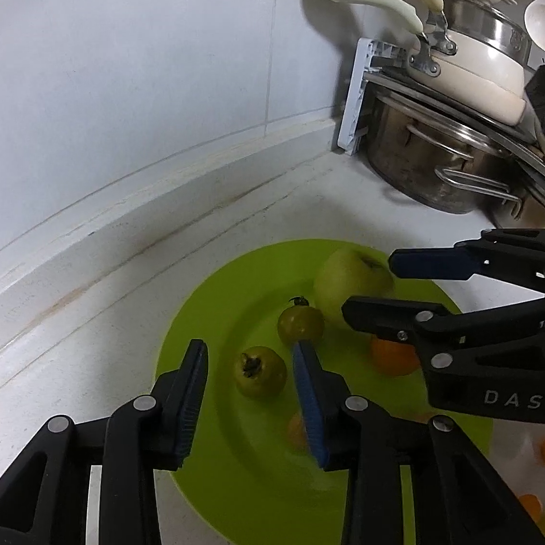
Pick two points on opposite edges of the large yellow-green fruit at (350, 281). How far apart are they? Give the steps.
Physical size ≈ 4.7 cm
Edge pixels: (317, 308), (378, 261)
Apparent size = √((378 - 317)² + (308 - 261)²) = 77 px
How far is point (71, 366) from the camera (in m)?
0.166
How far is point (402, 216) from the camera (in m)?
0.291
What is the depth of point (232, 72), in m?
0.208
